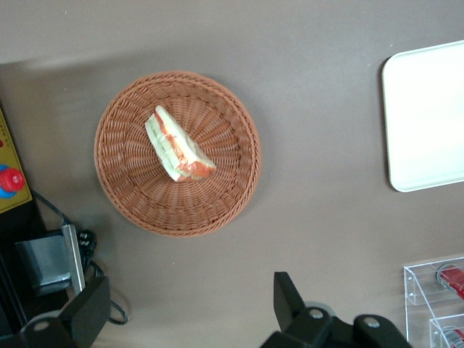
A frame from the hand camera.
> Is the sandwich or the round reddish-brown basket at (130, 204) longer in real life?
The round reddish-brown basket
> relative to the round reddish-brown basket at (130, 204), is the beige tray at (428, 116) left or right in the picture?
Right
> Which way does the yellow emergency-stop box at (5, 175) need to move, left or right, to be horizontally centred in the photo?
Right
